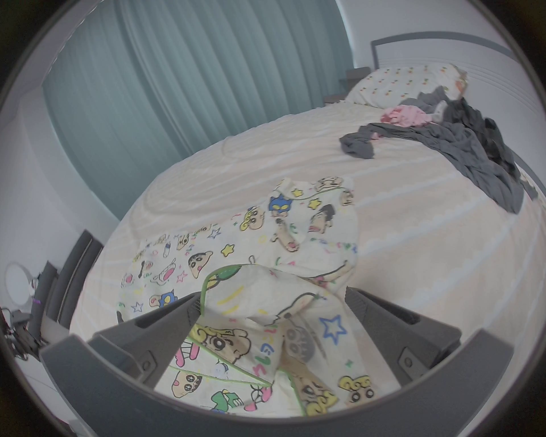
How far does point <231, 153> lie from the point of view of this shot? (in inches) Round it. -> Depth: 23 in.
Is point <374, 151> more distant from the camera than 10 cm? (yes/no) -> yes
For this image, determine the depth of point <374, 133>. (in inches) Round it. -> The depth is 13 in.
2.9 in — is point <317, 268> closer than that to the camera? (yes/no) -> no
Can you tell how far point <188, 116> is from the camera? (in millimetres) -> About 1006 mm from the camera.
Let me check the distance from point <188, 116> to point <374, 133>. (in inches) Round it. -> Roughly 54 in.
